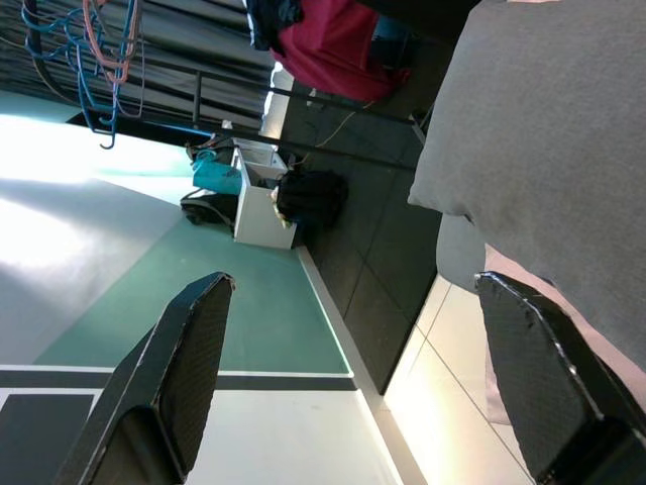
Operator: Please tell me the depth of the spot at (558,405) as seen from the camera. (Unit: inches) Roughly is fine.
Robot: 3 in
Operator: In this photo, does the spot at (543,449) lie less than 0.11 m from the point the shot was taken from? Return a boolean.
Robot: true
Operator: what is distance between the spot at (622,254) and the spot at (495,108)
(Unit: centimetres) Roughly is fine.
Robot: 19 cm
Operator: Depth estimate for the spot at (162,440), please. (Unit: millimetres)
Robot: 70 mm
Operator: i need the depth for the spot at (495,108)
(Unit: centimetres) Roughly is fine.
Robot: 41 cm
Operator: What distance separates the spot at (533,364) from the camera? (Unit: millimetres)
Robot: 83 mm
